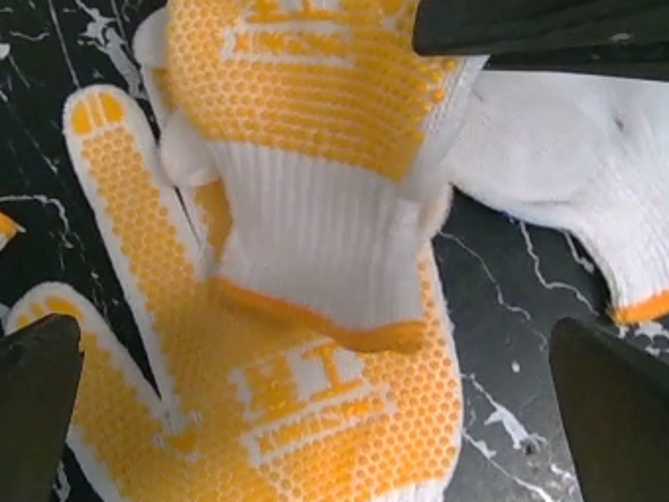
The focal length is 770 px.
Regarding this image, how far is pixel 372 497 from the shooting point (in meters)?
0.255

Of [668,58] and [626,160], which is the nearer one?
[668,58]

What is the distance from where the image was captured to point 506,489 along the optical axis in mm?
269

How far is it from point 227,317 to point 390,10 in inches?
4.90

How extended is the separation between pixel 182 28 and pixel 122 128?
6.5 cm

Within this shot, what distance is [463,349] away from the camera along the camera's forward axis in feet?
0.905

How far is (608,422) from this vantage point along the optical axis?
12.3 cm

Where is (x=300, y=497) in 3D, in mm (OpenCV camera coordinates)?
(-11, 79, 250)

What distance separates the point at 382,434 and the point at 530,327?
0.068 metres

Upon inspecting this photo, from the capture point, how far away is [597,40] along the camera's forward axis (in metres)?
0.148

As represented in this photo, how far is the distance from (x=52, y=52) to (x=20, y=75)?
14 mm

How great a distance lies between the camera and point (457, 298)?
279 mm

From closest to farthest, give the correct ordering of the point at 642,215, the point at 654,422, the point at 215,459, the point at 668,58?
the point at 654,422
the point at 668,58
the point at 215,459
the point at 642,215

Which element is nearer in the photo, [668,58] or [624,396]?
[624,396]

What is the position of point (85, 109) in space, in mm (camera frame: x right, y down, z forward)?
(-87, -50, 267)

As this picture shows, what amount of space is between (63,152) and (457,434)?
169 mm

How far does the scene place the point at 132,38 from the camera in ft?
0.926

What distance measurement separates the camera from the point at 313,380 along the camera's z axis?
0.860 ft

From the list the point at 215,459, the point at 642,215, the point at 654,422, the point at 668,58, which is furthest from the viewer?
the point at 642,215

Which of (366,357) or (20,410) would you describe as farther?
(366,357)

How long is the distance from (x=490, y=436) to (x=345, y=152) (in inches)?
5.02

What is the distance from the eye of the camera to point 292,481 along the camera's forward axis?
25.1cm

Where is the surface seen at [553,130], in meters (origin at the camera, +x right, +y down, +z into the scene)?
(0.081, -0.045, 0.288)
